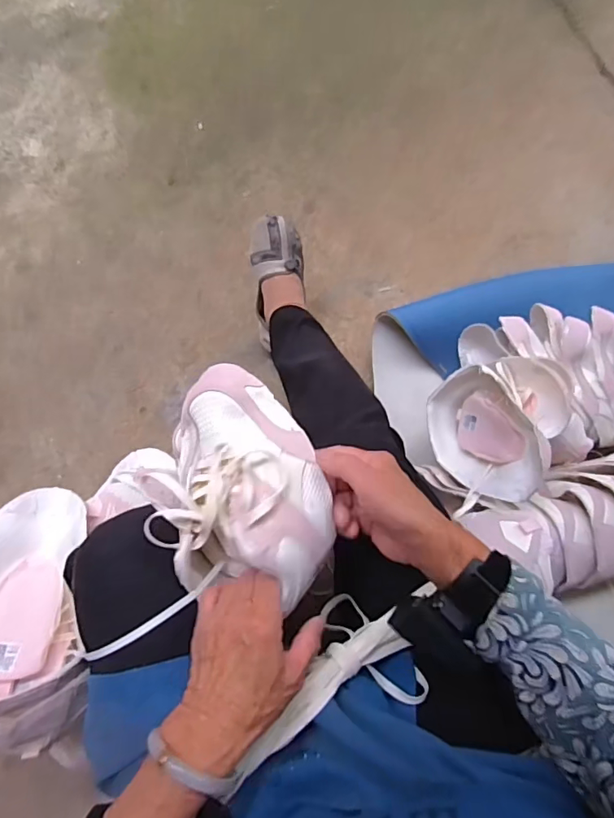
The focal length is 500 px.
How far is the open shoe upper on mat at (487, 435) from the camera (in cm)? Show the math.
Edges: (443, 381), (526, 499)
Actual size: about 19.1 cm
Apparent size = sqrt((526 - 443)^2 + (499 - 381)^2) = 144 px
Distance = focal length * actual size / apparent size = 500 * 19.1 / 144 = 66.3 cm
